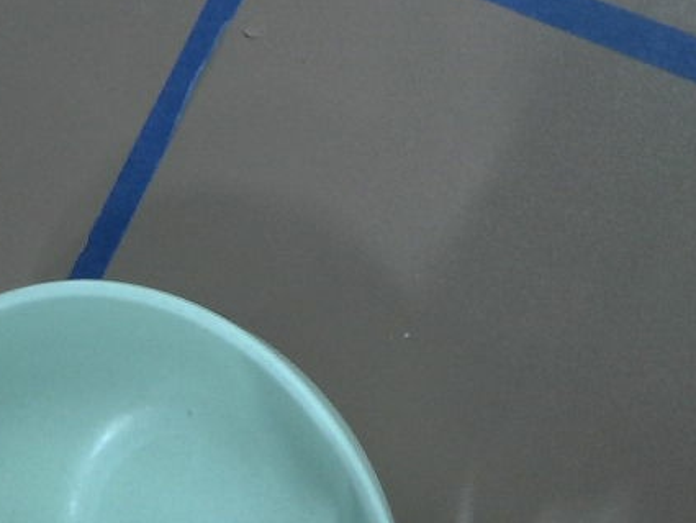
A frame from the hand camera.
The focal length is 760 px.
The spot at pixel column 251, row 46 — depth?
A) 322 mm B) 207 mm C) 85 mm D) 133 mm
B
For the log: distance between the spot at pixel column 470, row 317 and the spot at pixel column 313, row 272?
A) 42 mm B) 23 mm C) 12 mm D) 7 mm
A
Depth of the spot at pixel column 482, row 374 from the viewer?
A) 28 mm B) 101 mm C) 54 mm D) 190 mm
D
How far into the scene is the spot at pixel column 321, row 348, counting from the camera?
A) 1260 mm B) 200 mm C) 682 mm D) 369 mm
B
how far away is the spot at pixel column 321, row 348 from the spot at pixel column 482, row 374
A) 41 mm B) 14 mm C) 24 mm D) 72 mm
A
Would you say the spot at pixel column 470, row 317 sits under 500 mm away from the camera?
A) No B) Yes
B
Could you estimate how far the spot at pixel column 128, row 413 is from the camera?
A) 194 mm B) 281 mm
A
